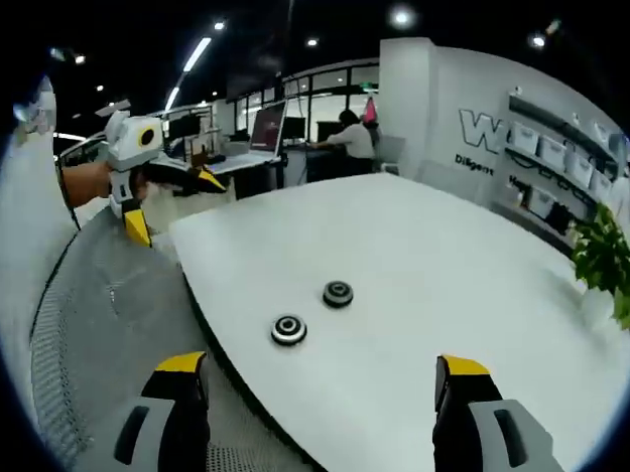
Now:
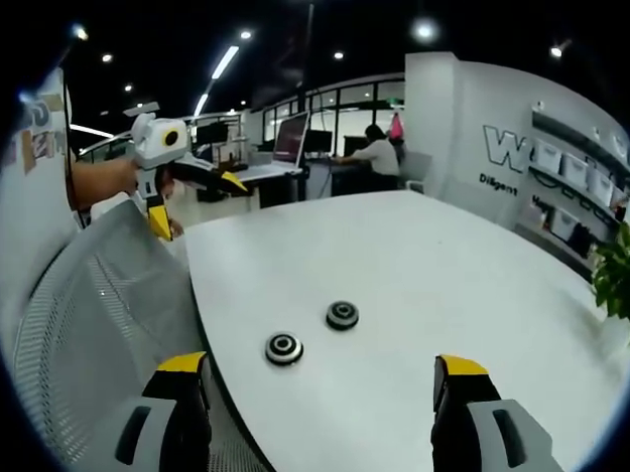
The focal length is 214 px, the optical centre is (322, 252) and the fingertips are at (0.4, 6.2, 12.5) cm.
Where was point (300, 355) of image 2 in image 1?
[304, 335]
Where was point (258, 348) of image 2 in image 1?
[264, 330]
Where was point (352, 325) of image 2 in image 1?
[347, 302]
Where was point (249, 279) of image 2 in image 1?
[243, 266]
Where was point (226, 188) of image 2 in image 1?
[203, 188]
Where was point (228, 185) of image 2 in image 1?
[205, 184]
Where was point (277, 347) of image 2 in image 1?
[283, 328]
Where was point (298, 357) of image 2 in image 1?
[302, 337]
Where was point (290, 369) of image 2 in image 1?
[296, 349]
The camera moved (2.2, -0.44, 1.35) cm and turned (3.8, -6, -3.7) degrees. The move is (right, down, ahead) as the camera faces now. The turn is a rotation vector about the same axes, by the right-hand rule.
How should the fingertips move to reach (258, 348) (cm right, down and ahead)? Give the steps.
In image 1: (264, 330)
Lens distortion: significant, but it mostly cancels in the depth
With the camera's turn undone = (264, 330) rotated by (-3.8, 6, 3.7) degrees = (281, 341)
Disparity in x = 281 − 258 = 23 px
Pixels from centre = 281 − 322 = -41 px
Depth = (focal length × move right − pixels from centre × move ahead) / disparity = (214 × 2.2 − (-41) × 1.35) / 23 = (470.8 − (-55.35)) / 23 = 526.15 / 23 = 22.9 cm
Right of the camera ≈ -7.6 cm
Down from the camera ≈ 11.4 cm
Offset = (right, down, depth) − fingertips = (-7.6, 11.4, 22.9) − (0.4, 6.2, 12.5) = (-8.0, 5.2, 10.4) cm
Between the fingers? no
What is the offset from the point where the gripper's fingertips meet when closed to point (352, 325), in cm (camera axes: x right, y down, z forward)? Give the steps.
In image 1: (347, 302)
Lens distortion: small
With the camera's turn undone = (347, 302) rotated by (-3.8, 6, 3.7) degrees = (367, 321)
Disparity in x = 367 − 352 = 15 px
Pixels from centre = 367 − 322 = 45 px
Depth = (focal length × move right − pixels from centre × move ahead) / disparity = (214 × 2.2 − 45 × 1.35) / 15 = (470.8 − 60.75) / 15 = 410.05 / 15 = 27.3 cm
Right of the camera ≈ 4.0 cm
Down from the camera ≈ 9.7 cm
Offset = (right, down, depth) − fingertips = (4.0, 9.7, 27.3) − (0.4, 6.2, 12.5) = (3.6, 3.5, 14.8) cm
Between the fingers? no
